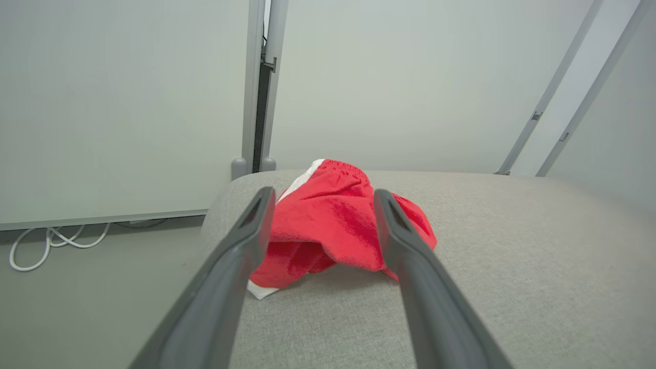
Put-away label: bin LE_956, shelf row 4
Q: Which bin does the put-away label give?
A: LE_956
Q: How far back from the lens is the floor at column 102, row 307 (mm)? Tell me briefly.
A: The range from the camera to the floor at column 102, row 307 is 505 mm.
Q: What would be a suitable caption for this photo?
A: A robot gripper reaches towards a crumpled piece of clothing on a grey upholstered surface.
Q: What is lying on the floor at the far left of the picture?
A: A looped white cable is lying on the floor there.
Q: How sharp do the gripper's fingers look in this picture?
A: The gripper's fingers look blurry and out of focus.
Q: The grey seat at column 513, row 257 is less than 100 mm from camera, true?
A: No.
